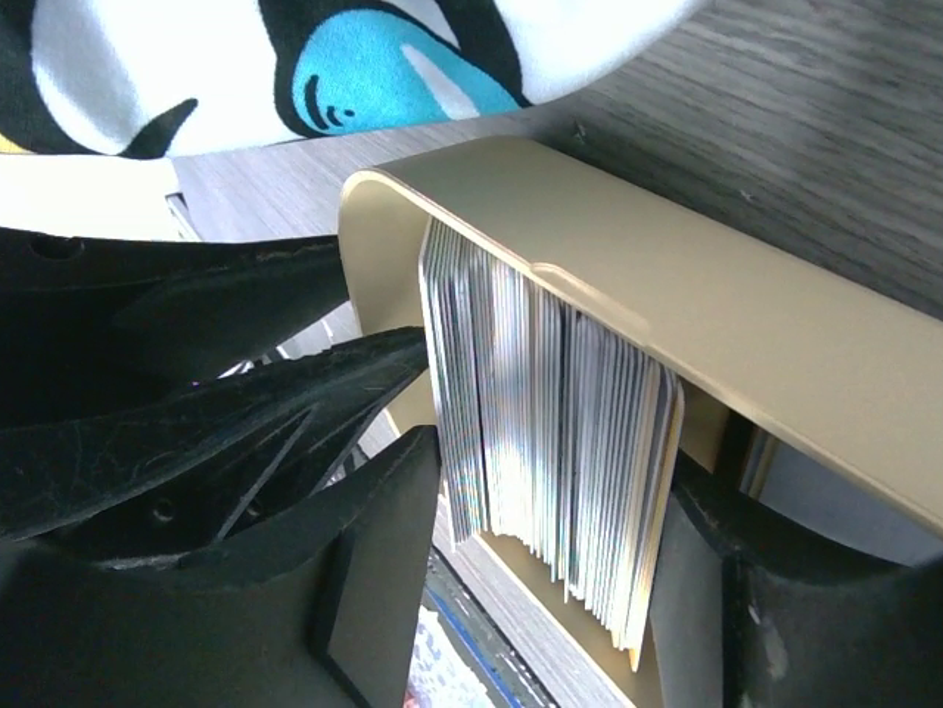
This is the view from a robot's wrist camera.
The distance between the lens and the colourful cloth at pixel <108, 77> is 3 in.
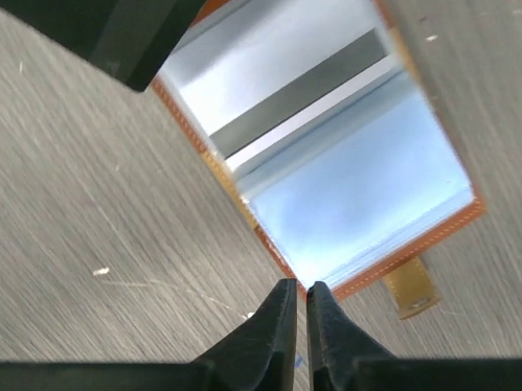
The distance between the lens and the card holder at pixel <287, 88> is 8 in.
